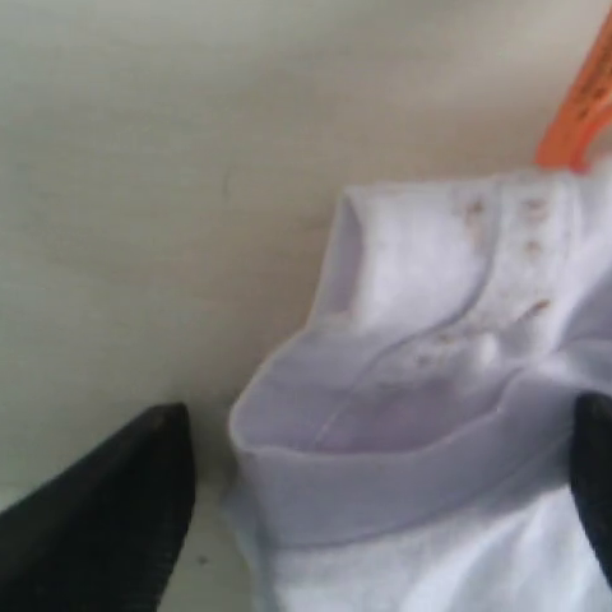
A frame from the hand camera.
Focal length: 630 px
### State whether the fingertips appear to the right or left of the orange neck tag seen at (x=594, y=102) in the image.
left

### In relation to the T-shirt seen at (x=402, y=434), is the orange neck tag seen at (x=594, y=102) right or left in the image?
right

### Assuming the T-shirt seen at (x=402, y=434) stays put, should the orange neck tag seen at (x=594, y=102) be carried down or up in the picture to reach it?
down

